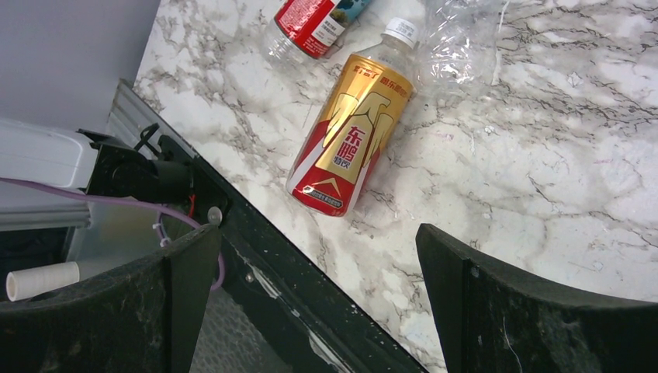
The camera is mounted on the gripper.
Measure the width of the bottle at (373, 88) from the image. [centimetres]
6.3 cm.
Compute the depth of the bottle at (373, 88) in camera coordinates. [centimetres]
28.0 cm.
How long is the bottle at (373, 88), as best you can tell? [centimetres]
18.1 cm.
